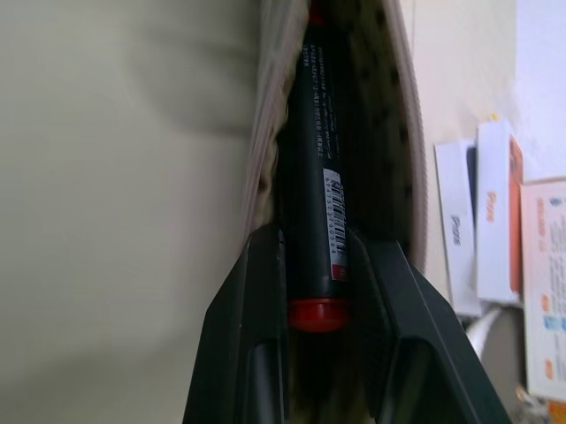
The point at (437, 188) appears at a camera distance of 13.8 inches.
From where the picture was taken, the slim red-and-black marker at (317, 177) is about 3.6 inches away.
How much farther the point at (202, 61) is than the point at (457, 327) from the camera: 3.5 inches.
